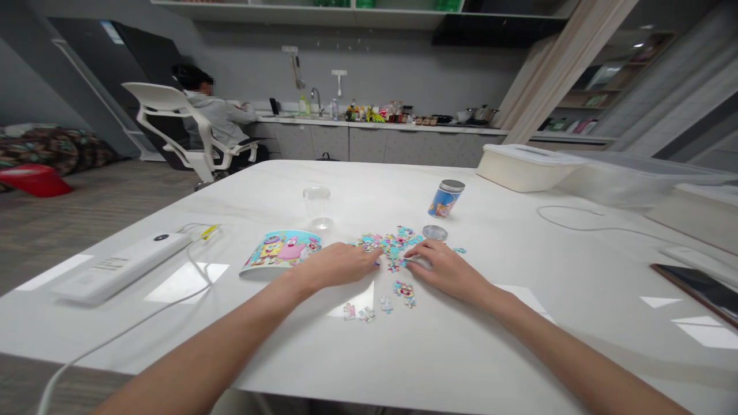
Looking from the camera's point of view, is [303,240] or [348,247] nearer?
[348,247]

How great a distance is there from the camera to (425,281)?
0.929 ft

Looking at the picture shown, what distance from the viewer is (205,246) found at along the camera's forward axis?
356mm

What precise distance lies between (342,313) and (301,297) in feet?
0.275

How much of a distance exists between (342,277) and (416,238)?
0.218 m

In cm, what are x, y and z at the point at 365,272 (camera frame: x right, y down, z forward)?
(0.0, 12.1, 25.5)

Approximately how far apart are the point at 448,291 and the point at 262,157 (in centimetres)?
244.9

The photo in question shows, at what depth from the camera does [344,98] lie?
2066 mm

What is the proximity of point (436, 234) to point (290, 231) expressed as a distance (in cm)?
31.5

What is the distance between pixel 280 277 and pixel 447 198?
396mm

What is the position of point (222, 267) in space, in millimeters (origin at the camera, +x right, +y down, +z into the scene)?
(-252, 137, 314)

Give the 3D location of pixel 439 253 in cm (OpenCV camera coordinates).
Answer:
(11.4, 9.4, 28.0)

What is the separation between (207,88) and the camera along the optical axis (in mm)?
1515

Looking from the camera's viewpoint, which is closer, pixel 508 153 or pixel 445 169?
pixel 508 153

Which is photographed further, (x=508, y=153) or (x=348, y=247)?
(x=508, y=153)

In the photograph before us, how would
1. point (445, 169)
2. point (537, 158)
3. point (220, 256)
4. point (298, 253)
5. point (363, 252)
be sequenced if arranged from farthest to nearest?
point (445, 169) > point (537, 158) > point (220, 256) > point (298, 253) > point (363, 252)

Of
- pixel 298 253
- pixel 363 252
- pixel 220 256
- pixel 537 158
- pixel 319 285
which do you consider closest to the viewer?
pixel 319 285

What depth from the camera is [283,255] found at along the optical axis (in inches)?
11.59

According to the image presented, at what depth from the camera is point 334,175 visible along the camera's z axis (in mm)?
641

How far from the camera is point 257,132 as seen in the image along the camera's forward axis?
2027 mm

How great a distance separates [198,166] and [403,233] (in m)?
2.031

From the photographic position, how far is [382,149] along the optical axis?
199.6 cm

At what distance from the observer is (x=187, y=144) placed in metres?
1.623
